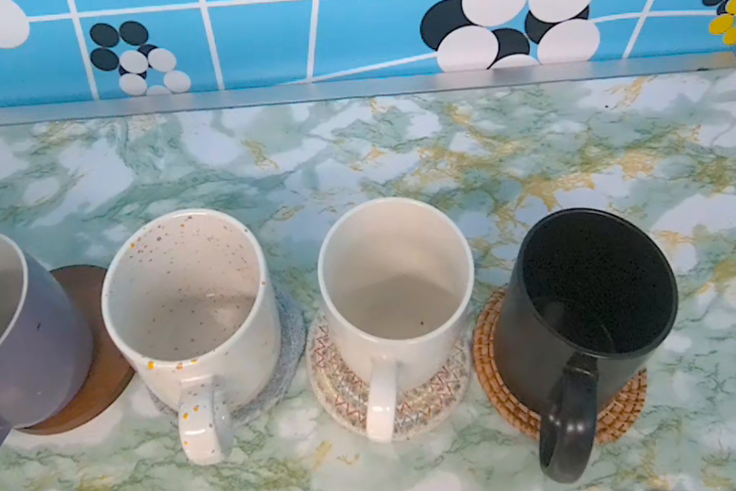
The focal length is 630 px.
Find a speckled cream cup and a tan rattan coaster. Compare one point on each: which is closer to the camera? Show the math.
Speckled cream cup: pixel (185, 290), depth ≈ 42.4 cm
Tan rattan coaster: pixel (618, 416), depth ≈ 38.4 cm
Depths: 38.4 < 42.4
Closer to the camera: tan rattan coaster
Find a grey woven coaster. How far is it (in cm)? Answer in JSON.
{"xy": [292, 345], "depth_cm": 42.3}
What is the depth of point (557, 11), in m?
0.562
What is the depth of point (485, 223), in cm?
47.7
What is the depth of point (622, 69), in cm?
57.6
